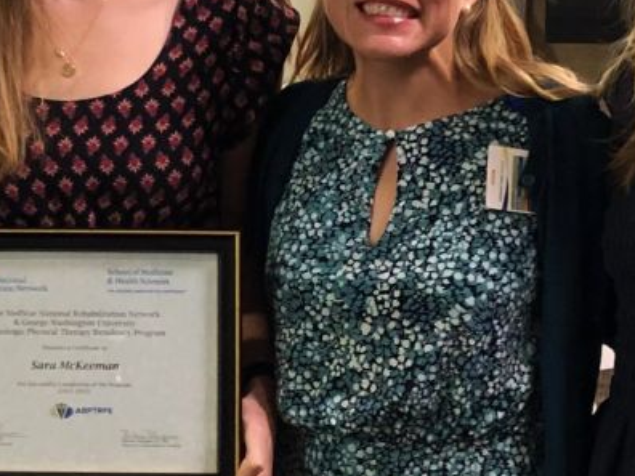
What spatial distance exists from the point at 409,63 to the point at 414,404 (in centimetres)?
43

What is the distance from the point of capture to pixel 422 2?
1.61 m

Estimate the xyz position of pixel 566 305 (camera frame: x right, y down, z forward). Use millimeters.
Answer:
(293, 79, 1628)

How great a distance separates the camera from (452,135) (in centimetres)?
168

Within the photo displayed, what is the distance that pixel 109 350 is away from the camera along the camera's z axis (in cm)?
157

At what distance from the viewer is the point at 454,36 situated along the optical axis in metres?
1.74

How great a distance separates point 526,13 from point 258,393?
4.94m

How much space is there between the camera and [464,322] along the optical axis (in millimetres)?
1604

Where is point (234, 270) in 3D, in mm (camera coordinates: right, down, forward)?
(-94, 36, 1544)

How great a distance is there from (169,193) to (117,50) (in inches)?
7.7

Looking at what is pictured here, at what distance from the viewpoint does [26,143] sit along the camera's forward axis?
1588 mm

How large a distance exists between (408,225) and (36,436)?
1.65 ft

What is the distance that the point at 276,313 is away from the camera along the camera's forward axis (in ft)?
5.58

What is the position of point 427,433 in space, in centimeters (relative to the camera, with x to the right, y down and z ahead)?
(13, 23, 163)

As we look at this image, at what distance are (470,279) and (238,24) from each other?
1.44 feet

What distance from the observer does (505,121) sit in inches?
66.5

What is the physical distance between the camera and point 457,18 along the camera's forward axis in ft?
5.50

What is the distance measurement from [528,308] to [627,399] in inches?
6.1
